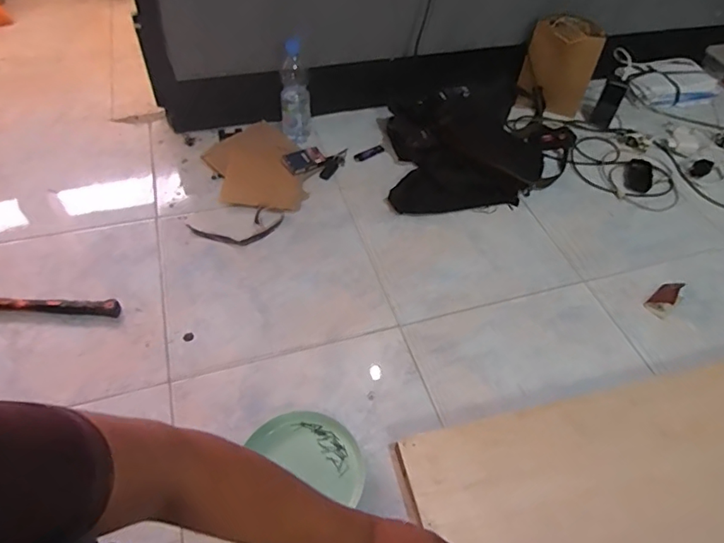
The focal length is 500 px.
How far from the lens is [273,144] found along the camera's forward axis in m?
1.189

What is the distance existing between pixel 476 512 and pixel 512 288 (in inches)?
17.22

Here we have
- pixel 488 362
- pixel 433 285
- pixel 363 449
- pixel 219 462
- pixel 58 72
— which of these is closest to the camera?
pixel 219 462

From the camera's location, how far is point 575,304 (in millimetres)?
945

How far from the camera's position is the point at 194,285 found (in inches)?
37.18

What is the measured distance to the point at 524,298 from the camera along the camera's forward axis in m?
0.942

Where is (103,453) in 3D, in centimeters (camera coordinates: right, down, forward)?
(-17.3, 12.2, 34.1)

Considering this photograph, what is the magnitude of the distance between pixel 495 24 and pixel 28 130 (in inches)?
47.22

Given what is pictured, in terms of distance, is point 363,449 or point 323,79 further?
point 323,79

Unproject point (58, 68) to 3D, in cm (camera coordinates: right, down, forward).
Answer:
(-86.9, -58.2, 146.0)

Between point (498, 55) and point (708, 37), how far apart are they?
0.716 m

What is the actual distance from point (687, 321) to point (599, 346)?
0.205 meters

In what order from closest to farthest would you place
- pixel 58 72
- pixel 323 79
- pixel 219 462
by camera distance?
pixel 219 462 → pixel 323 79 → pixel 58 72

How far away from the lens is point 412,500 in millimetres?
679

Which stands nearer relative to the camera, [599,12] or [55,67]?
[599,12]

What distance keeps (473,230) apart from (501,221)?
0.240 ft

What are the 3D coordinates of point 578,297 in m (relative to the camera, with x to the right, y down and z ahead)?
(0.421, 0.051, 0.954)

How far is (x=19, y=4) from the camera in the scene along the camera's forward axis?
173.3 centimetres

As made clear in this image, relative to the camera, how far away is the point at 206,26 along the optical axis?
3.674 ft

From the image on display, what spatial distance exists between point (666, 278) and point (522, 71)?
68.8cm

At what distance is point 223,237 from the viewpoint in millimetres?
1024

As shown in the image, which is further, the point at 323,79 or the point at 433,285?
the point at 323,79

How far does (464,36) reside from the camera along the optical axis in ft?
4.182
